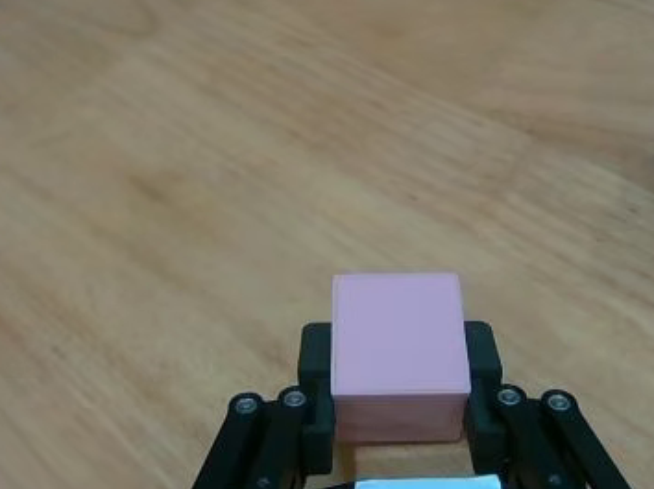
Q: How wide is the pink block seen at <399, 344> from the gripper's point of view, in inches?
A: 1.2
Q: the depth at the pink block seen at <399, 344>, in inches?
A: 6.4
